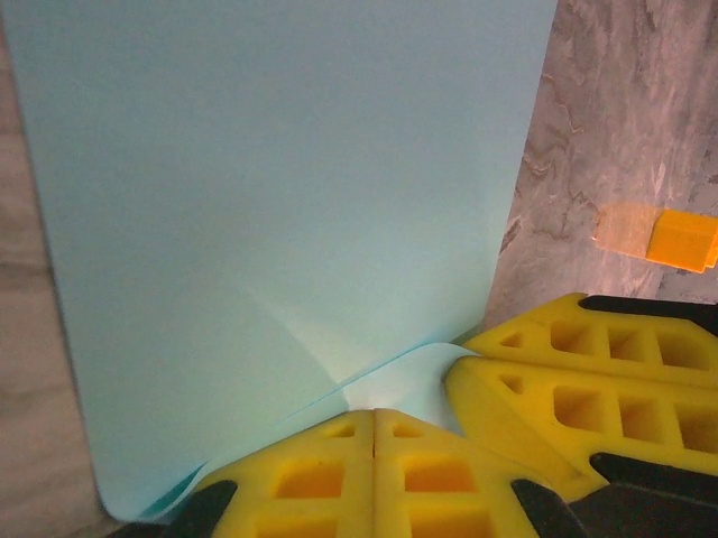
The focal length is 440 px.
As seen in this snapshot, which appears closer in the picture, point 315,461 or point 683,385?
point 315,461

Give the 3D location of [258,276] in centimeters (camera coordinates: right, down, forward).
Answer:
(-1.5, 0.1, 6.2)

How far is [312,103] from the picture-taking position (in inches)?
2.38

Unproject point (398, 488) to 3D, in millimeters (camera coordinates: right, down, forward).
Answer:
(5, 31, 61)

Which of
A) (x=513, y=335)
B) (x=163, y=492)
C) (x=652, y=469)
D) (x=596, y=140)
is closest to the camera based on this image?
(x=163, y=492)

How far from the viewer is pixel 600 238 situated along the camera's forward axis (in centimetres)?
21.1

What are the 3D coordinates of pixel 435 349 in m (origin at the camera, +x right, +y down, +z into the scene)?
(0.017, 0.019, 0.107)

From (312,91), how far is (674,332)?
4.02 inches

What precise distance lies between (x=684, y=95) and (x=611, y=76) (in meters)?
0.166

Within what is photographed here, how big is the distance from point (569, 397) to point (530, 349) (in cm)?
1.4

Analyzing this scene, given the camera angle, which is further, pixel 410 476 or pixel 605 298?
pixel 605 298

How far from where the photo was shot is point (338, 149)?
0.067 m

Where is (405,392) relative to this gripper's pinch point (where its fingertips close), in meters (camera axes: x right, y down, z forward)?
(0.008, -0.006, 0.010)

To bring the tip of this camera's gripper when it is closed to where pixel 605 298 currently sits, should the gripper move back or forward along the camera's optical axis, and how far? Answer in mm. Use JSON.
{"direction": "forward", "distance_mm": 25}

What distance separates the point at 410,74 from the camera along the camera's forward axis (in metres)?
0.073

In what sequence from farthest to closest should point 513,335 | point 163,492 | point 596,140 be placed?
point 596,140 → point 513,335 → point 163,492

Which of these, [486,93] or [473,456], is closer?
[473,456]

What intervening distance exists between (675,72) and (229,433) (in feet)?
0.915

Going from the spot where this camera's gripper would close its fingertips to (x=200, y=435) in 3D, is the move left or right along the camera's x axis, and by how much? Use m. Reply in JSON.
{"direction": "left", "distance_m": 0.025}

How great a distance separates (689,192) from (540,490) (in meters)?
0.506

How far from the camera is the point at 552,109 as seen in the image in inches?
4.80

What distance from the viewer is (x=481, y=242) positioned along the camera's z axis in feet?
0.370

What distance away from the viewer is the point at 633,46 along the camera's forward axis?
16.1 centimetres

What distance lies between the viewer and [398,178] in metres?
0.080

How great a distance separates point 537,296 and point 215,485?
134 mm

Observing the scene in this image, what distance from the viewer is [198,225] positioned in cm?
5.3

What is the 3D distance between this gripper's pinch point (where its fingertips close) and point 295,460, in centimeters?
2.6
